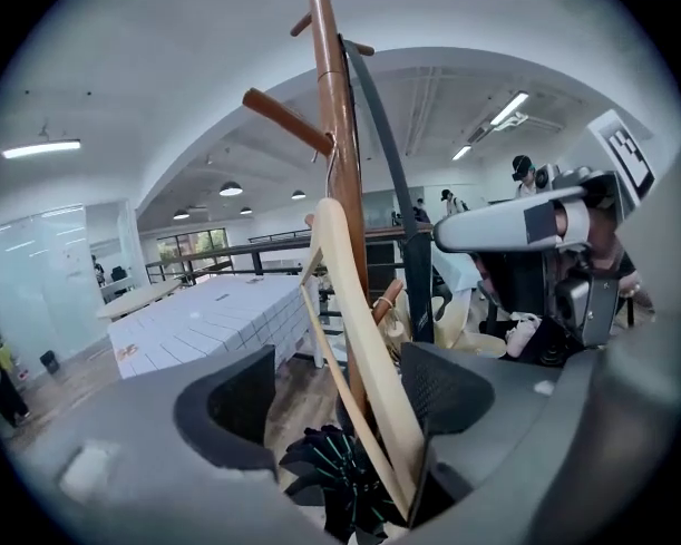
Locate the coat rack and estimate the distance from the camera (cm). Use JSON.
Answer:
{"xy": [332, 118], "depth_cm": 12.7}

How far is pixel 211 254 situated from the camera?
4.649ft

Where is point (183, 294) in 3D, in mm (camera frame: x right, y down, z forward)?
(-1094, 168, 909)

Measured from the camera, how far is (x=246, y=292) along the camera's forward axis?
2.872 ft

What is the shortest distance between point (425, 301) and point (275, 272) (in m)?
1.253

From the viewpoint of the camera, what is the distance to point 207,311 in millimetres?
661

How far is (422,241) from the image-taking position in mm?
174

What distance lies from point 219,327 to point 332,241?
662 millimetres

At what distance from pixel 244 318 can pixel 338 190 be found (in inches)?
25.33

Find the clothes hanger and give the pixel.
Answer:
(356, 318)

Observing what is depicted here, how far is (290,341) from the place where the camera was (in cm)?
79.5

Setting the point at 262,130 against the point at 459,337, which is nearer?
the point at 459,337

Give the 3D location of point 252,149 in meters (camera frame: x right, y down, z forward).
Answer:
(-2.038, -2.838, 3.062)

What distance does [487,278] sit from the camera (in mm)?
116

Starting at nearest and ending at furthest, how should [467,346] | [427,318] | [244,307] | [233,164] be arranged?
[427,318] → [467,346] → [244,307] → [233,164]

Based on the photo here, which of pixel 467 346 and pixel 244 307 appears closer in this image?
pixel 467 346

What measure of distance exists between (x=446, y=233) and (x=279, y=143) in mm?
4488

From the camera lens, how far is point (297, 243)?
1.098 m

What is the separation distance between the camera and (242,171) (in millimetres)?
3798
